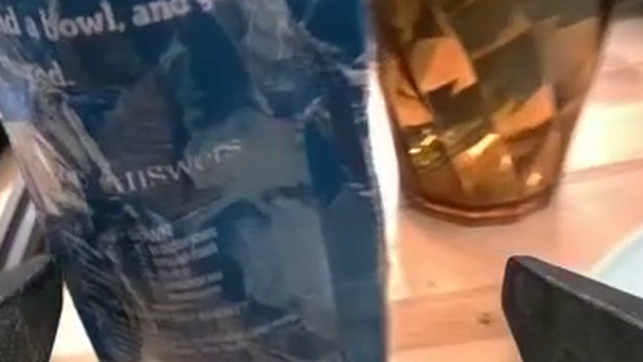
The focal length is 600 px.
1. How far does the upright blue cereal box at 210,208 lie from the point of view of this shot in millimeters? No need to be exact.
94
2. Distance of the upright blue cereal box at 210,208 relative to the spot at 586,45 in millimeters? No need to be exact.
152
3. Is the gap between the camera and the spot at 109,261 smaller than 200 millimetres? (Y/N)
Y.
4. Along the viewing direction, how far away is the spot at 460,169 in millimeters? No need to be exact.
229
